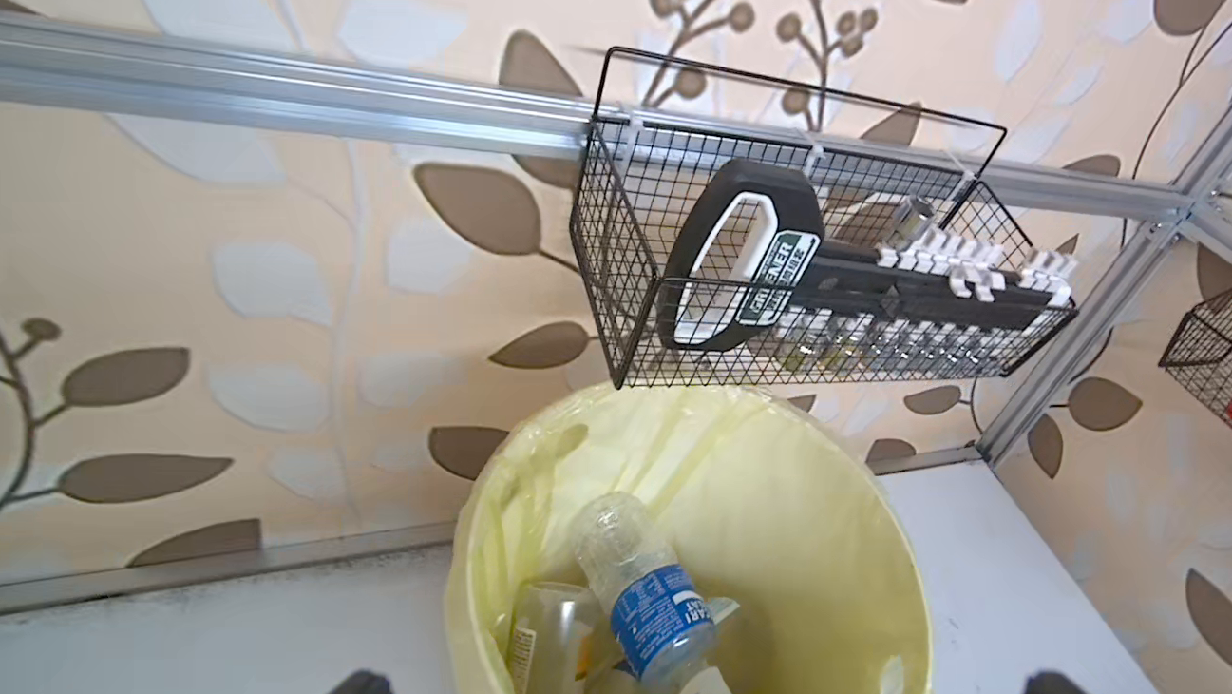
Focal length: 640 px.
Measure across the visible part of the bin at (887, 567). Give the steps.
Actual span ≈ 25.1 cm
Edge pixels: (449, 650), (931, 650)
Span in pixels = 931 - 449 = 482 px
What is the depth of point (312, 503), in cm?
57.7
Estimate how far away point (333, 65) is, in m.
0.371
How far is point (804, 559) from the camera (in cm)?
47.2
